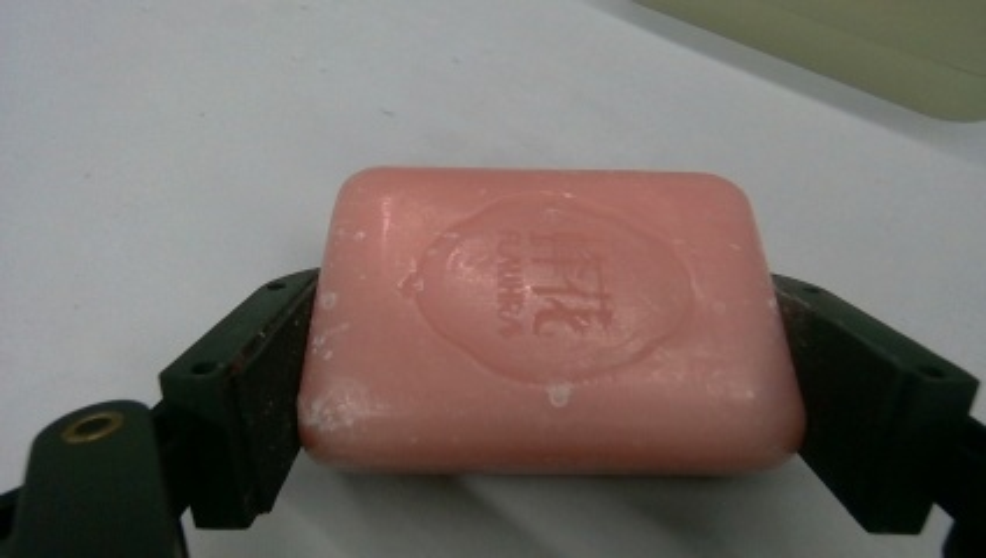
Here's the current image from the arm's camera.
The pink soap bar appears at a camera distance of 73mm.
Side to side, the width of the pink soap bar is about 48mm.
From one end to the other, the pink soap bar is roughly 72mm.
